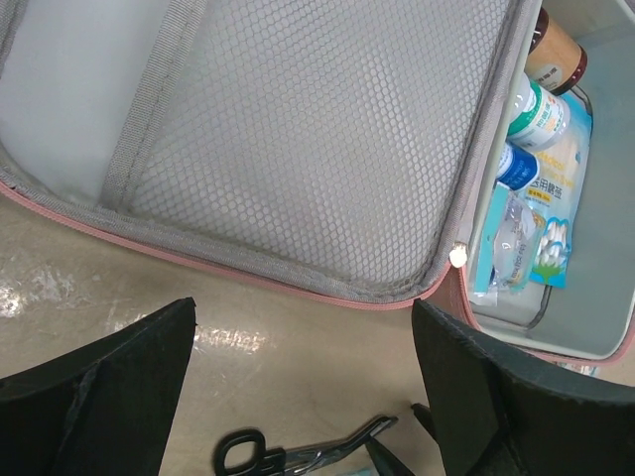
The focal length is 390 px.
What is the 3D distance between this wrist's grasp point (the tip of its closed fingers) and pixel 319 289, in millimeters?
38

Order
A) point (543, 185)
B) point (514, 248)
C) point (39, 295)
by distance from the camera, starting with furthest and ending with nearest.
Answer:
point (543, 185), point (514, 248), point (39, 295)

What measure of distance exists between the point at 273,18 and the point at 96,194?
0.346 feet

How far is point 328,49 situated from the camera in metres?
0.17

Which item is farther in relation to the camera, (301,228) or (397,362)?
(397,362)

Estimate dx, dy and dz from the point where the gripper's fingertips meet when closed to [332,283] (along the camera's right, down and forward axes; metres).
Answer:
(0.013, -0.004, 0.043)

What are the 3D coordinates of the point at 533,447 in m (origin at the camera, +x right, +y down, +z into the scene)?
(0.035, 0.035, 0.065)

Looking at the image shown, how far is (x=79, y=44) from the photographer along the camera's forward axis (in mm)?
153

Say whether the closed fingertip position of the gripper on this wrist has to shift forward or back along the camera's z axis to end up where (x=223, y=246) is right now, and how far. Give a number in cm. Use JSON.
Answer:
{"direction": "forward", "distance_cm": 2.7}

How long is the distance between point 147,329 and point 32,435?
44 millimetres

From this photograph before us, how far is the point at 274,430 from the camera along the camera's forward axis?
254 mm

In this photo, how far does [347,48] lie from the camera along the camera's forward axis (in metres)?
0.17

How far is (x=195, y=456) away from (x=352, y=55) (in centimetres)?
23.7

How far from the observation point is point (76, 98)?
0.15m

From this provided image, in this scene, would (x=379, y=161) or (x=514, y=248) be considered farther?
(x=514, y=248)

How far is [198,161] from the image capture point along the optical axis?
16.3 centimetres

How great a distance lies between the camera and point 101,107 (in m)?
0.15

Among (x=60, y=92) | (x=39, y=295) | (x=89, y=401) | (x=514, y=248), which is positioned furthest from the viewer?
(x=514, y=248)

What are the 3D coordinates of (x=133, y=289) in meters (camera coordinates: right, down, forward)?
(-0.100, 0.025, 0.202)

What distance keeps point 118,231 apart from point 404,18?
163mm

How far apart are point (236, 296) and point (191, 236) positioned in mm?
70

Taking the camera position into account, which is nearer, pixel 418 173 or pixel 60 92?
pixel 60 92

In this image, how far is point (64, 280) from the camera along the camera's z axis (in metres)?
0.19

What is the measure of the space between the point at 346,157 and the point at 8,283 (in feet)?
0.55

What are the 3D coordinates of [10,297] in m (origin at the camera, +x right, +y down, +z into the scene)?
(-0.144, 0.026, 0.176)

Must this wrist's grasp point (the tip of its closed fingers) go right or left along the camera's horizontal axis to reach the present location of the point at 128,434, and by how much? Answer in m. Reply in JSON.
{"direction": "left", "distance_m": 0.040}

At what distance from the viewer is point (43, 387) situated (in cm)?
6.9
